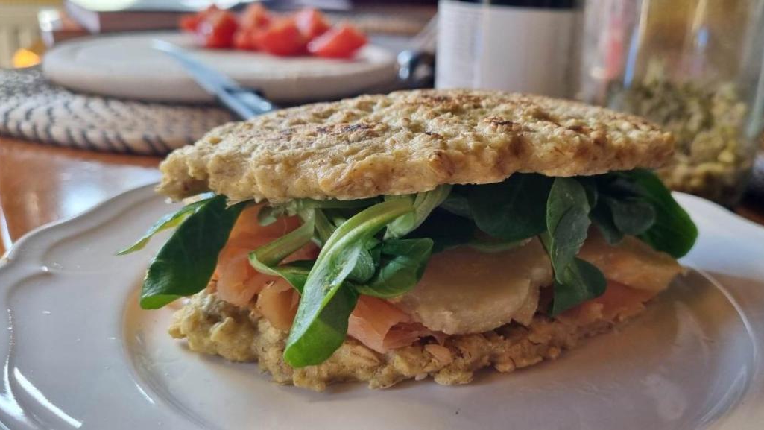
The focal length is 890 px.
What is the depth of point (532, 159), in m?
0.239
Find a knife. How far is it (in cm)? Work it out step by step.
Location: (218, 84)
Edges: (153, 41), (265, 112)
Apparent span = sqrt((265 - 153)^2 + (112 - 41)^2) = 133 px
True span: about 6.4 cm
Depth = focal length * true span / apparent span = 890 * 6.4 / 133 = 42.8 cm
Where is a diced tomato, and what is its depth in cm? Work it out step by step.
Location: (338, 42)
Edges: (308, 50), (366, 36)
Apparent span = sqrt((366 - 308)^2 + (50 - 36)^2) = 60 px
True span: about 3.7 cm
Depth = focal length * true span / apparent span = 890 * 3.7 / 60 = 54.9 cm
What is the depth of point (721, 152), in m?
0.360
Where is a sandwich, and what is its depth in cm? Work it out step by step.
Location: (412, 238)
Edges: (121, 252), (683, 214)
Apparent span = sqrt((683 - 121)^2 + (252 - 214)^2) = 563 px
True span: about 15.9 cm
Depth = focal length * true span / apparent span = 890 * 15.9 / 563 = 25.1 cm
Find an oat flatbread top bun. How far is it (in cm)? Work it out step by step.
Location: (411, 147)
Edges: (163, 162), (663, 132)
Apparent span = sqrt((663 - 163)^2 + (162 - 132)^2) = 501 px
True span: about 13.6 cm
Depth = focal length * true span / apparent span = 890 * 13.6 / 501 = 24.2 cm
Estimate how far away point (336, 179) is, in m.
0.224
